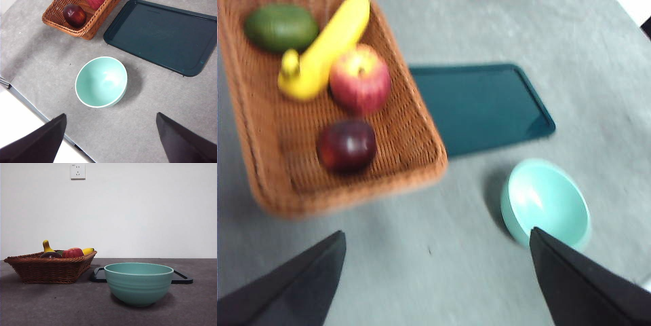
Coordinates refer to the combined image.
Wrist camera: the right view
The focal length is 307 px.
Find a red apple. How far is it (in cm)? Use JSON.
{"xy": [360, 79], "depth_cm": 35.0}
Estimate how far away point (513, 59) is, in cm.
60.8
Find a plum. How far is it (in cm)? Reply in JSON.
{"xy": [346, 145], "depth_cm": 31.9}
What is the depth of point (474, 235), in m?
0.391
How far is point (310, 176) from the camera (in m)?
0.343
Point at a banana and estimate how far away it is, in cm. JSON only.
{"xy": [326, 51], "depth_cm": 36.9}
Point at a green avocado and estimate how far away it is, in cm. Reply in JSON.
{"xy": [281, 28], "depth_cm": 36.8}
